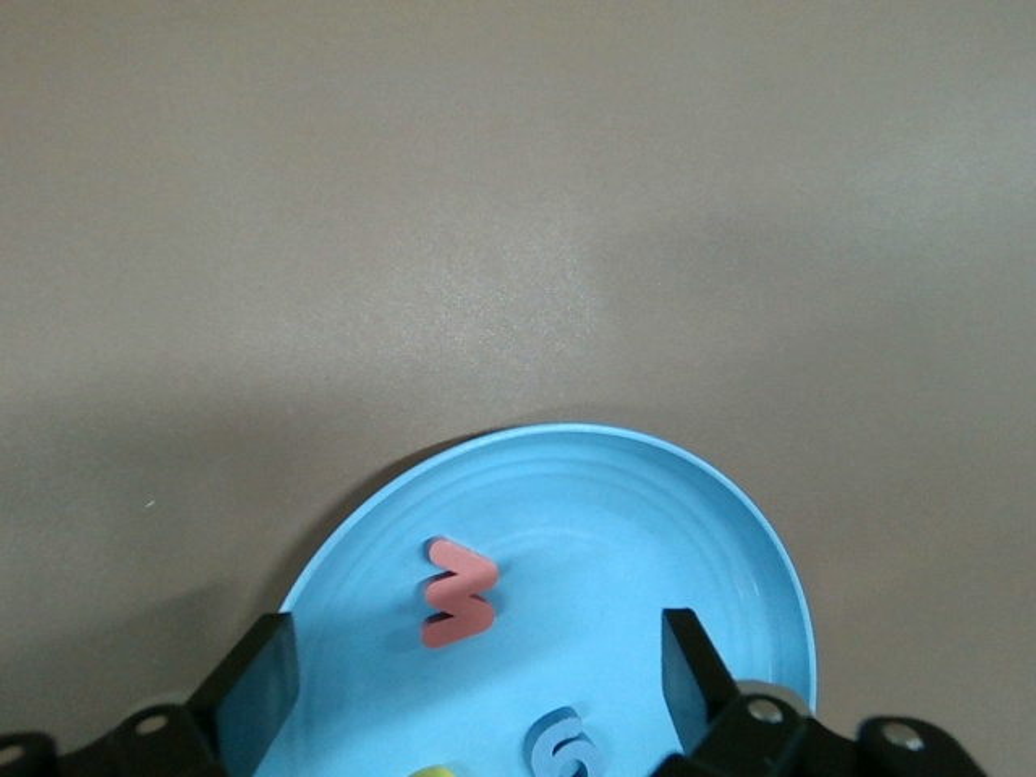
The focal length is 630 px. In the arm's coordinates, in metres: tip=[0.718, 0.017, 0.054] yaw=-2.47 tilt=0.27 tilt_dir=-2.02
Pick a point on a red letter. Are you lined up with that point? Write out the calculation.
Red letter: at (457, 593)
Going straight down, the gripper lands at: (452, 569)
Error right in the image ~ 0.001 m
Error up in the image ~ -0.008 m
Image right, in the arm's axes = (cos(yaw), sin(yaw)) = (cos(-2.47), sin(-2.47)) = (-0.783, -0.622)
Image up, in the arm's axes = (-sin(yaw), cos(yaw)) = (0.622, -0.783)
Move = error right * image right + error up * image up = 0.001 * (-0.783, -0.622) + (-0.008) * (0.622, -0.783) = (-0.006, 0.006) m
Target = tip + move = (0.718, 0.017) + (-0.006, 0.006) = (0.712, 0.023) m
Length of the move = sqrt((-0.006)**2 + 0.006**2) = 0.008 m
Lined up (within 0.02 m)? 0.008 < 0.02, so yes
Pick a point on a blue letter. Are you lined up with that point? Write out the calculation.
Blue letter: at (562, 747)
Going straight down, the gripper lands at: (452, 569)
Error right in the image ~ 0.038 m
Error up in the image ~ -0.067 m
Image right, in the arm's axes = (cos(yaw), sin(yaw)) = (cos(-2.47), sin(-2.47)) = (-0.783, -0.622)
Image up, in the arm's axes = (-sin(yaw), cos(yaw)) = (0.622, -0.783)
Move = error right * image right + error up * image up = 0.038 * (-0.783, -0.622) + (-0.067) * (0.622, -0.783) = (-0.071, 0.029) m
Target = tip + move = (0.718, 0.017) + (-0.071, 0.029) = (0.647, 0.046) m
Length of the move = sqrt((-0.071)**2 + 0.029**2) = 0.077 m
Lined up (within 0.02 m)? 0.077 >= 0.02, so no
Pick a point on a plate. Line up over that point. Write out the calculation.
Plate: at (648, 534)
Going straight down, the gripper lands at: (452, 569)
Error right in the image ~ 0.073 m
Error up in the image ~ 0.006 m
Image right, in the arm's axes = (cos(yaw), sin(yaw)) = (cos(-2.47), sin(-2.47)) = (-0.783, -0.622)
Image up, in the arm's axes = (-sin(yaw), cos(yaw)) = (0.622, -0.783)
Move = error right * image right + error up * image up = 0.073 * (-0.783, -0.622) + 0.006 * (0.622, -0.783) = (-0.053, -0.050) m
Target = tip + move = (0.718, 0.017) + (-0.053, -0.050) = (0.665, -0.033) m
Length of the move = sqrt((-0.053)**2 + (-0.050)**2) = 0.073 m
Lined up before moving (within 0.02 m)? 0.073 >= 0.02, so no
